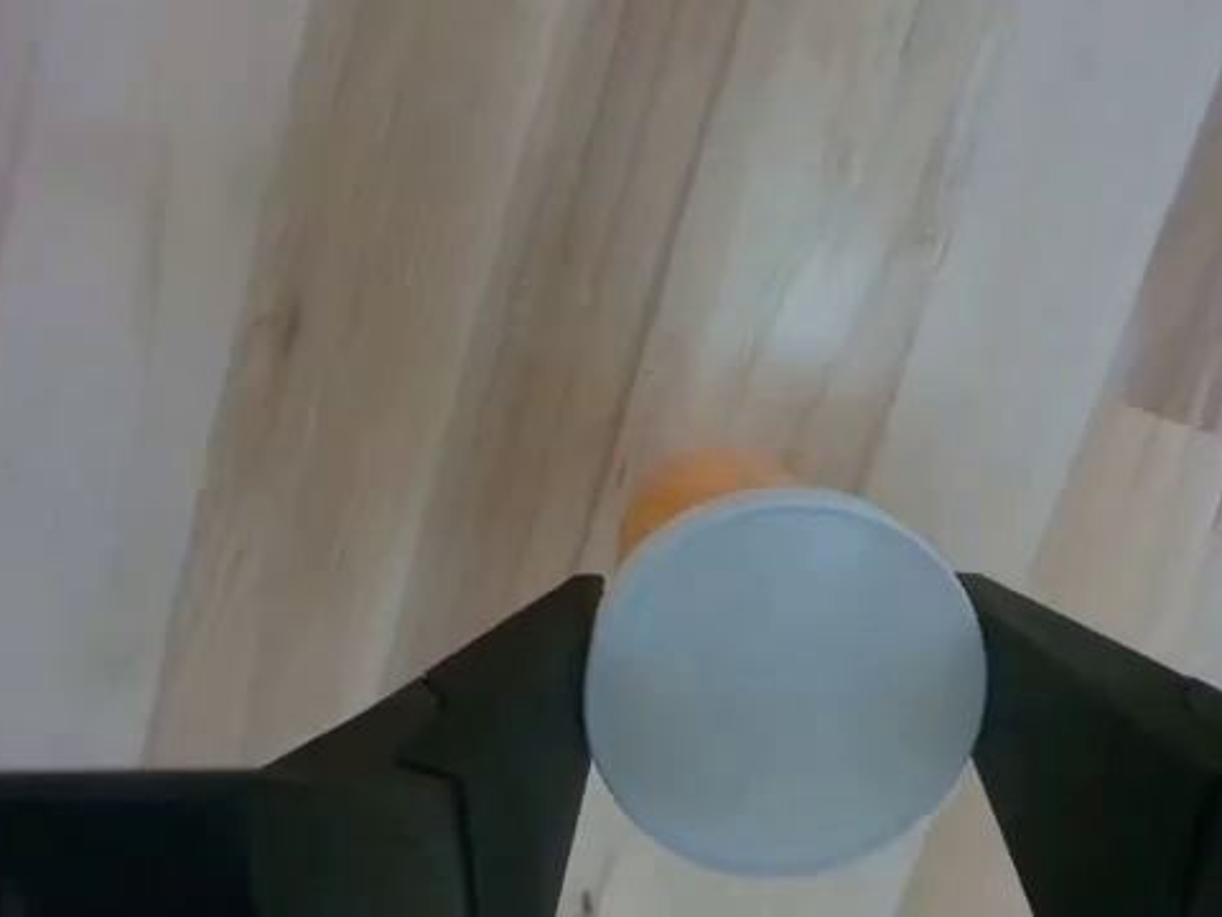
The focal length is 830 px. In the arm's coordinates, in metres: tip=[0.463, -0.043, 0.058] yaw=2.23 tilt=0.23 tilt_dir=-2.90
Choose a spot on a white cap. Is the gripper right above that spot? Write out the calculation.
White cap: at (782, 701)
Going straight down, the gripper lands at: (775, 604)
Gap right in the image ~ -0.003 m
Gap up in the image ~ -0.005 m
Image right, in the arm's axes = (cos(yaw), sin(yaw)) = (cos(2.23), sin(2.23)) = (-0.612, 0.790)
Image up, in the arm's axes = (-sin(yaw), cos(yaw)) = (-0.790, -0.612)
Move = gap right * image right + gap up * image up = -0.003 * (-0.612, 0.790) + (-0.005) * (-0.790, -0.612) = (0.006, 0.001) m
Target = tip + move = (0.463, -0.043) + (0.006, 0.001) = (0.469, -0.042) m
Length of the move = sqrt(0.006**2 + 0.001**2) = 0.006 m
Lined up (within 0.02 m)? 0.006 < 0.02, so yes
